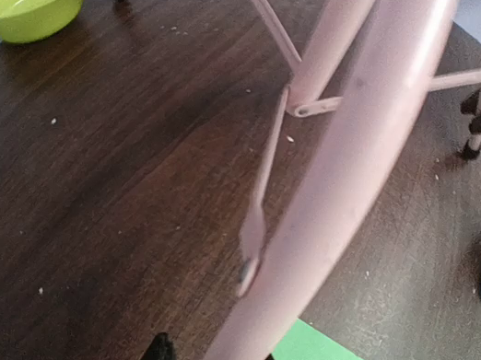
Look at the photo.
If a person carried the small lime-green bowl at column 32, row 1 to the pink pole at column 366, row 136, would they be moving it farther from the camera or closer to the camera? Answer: closer
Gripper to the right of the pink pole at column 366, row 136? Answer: no
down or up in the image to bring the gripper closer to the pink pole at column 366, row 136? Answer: up
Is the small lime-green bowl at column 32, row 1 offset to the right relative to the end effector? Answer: no
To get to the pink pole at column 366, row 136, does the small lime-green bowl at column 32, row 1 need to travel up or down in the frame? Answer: down
